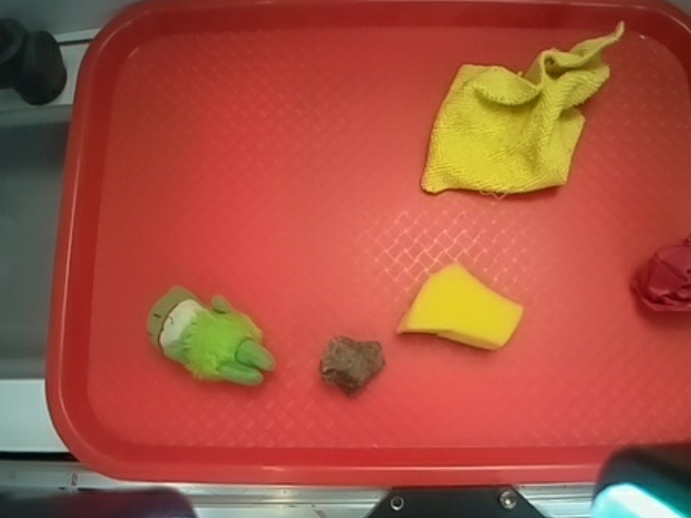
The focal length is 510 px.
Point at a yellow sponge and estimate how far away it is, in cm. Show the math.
Location: (465, 313)
Edge pixels: (418, 291), (505, 342)
Apparent size = sqrt((505 - 418)**2 + (342 - 291)**2) = 101 px
True size ~ 5.3 cm
Depth = focal length * true size / apparent size = 510 * 5.3 / 101 = 26.8 cm
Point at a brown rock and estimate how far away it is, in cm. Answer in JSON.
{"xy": [350, 362], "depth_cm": 25.9}
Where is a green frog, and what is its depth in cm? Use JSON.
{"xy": [209, 339], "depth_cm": 25.8}
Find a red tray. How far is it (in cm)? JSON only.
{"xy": [402, 37], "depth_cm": 31.4}
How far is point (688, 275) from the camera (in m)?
0.269
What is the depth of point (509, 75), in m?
0.284
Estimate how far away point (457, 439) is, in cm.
28.5
